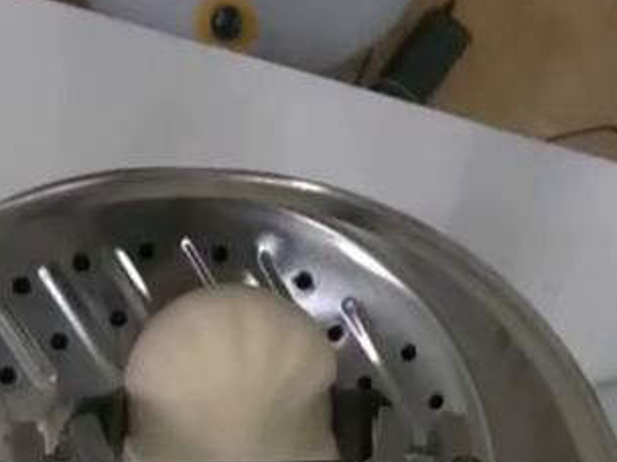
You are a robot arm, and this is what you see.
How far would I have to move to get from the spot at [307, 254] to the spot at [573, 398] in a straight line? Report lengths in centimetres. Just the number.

10.4

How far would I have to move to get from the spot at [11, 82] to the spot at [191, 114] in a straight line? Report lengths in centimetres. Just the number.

10.5

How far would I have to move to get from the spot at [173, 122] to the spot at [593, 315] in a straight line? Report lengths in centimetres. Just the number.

31.2

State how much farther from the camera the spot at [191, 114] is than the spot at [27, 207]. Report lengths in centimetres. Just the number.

23.3

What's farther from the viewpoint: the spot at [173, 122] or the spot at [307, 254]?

spot at [173, 122]

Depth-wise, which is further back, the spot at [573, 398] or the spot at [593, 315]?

spot at [593, 315]

